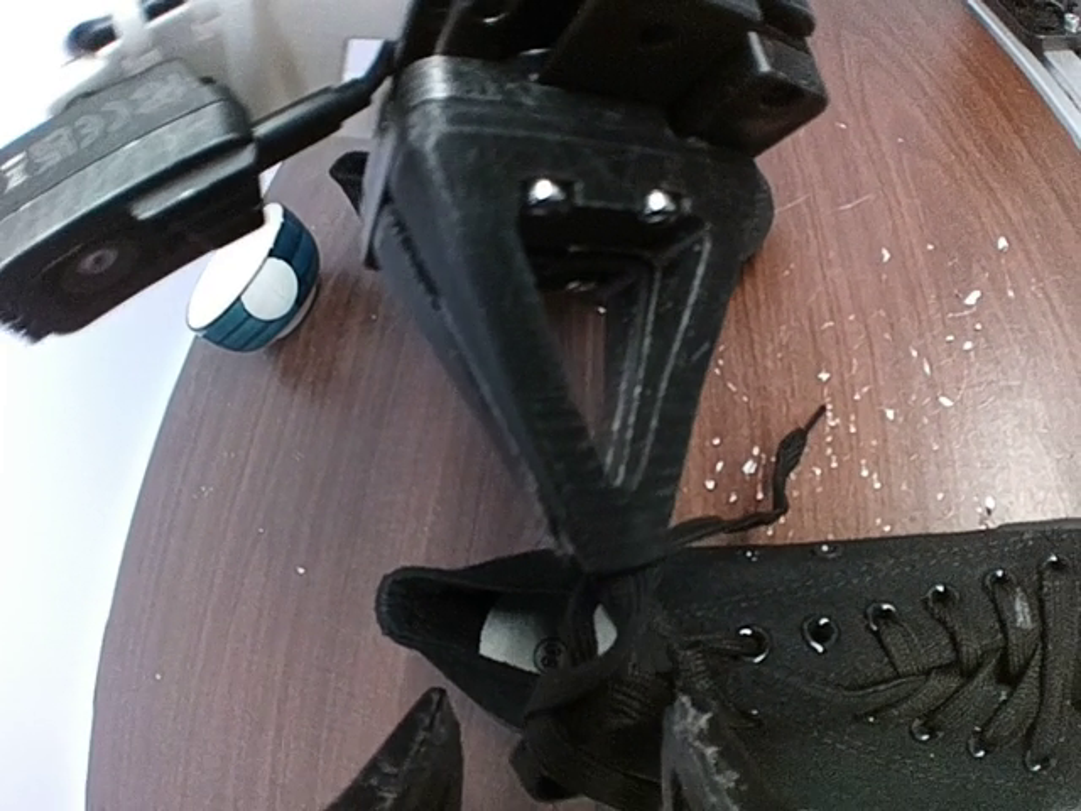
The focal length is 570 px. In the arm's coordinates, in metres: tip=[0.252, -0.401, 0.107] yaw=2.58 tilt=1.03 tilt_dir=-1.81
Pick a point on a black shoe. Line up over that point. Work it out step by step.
Black shoe: pixel (896, 674)
Where the gripper would land: (582, 718)
Gap right in the picture: about 0.062 m
Gap up in the picture: about 0.003 m
Picture right, in the arm's axes = (cos(yaw), sin(yaw)) = (cos(2.58), sin(2.58)) = (-0.846, 0.533)
Picture up, in the arm's axes = (-sin(yaw), cos(yaw)) = (-0.533, -0.846)
Move = gap right * picture right + gap up * picture up = 0.062 * (-0.846, 0.533) + 0.003 * (-0.533, -0.846) = (-0.054, 0.031) m
Goal = tip + move = (0.252, -0.401) + (-0.054, 0.031) = (0.198, -0.370) m
Length of the move = sqrt((-0.054)^2 + 0.031^2) = 0.062 m
Lined up to begin with (within 0.02 m)? 0.062 >= 0.02, so no
